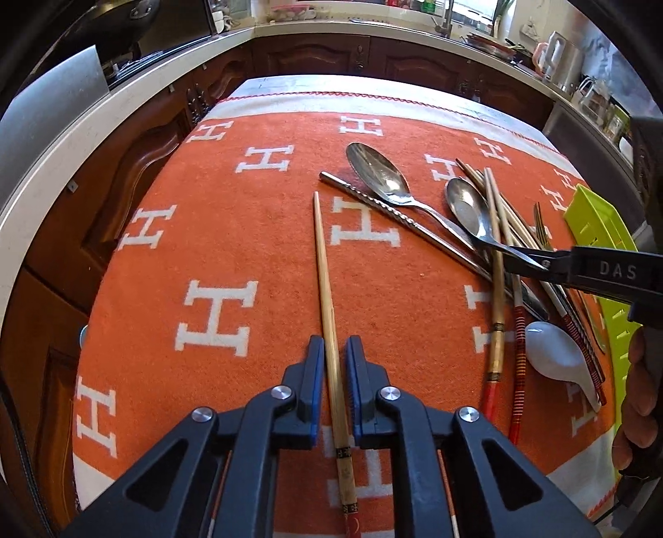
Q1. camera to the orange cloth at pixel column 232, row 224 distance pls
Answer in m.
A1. Around 0.167 m.

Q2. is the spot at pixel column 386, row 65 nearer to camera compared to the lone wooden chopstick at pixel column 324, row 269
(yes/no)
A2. No.

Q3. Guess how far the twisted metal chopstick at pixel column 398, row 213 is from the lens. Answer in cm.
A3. Around 17.1 cm.

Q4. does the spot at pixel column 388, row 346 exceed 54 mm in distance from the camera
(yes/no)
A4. Yes.

